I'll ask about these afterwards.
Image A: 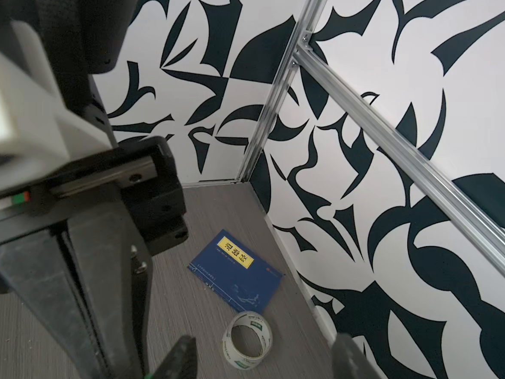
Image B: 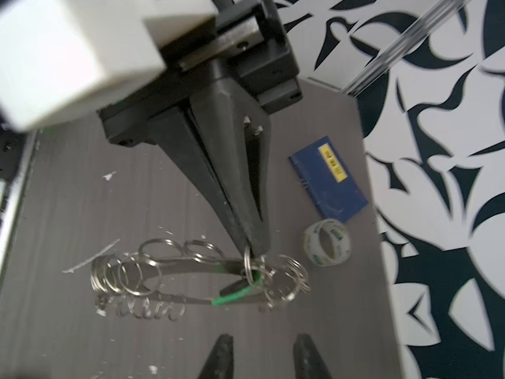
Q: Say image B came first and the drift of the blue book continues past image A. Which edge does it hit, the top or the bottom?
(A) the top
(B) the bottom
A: B
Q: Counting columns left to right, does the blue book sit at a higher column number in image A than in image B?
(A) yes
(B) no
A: B
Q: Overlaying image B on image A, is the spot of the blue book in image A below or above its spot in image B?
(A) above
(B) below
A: B
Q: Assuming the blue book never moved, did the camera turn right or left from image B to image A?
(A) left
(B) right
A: B
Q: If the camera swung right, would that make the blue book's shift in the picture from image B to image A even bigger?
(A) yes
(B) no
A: A
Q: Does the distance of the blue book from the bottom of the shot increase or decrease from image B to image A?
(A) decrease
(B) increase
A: A
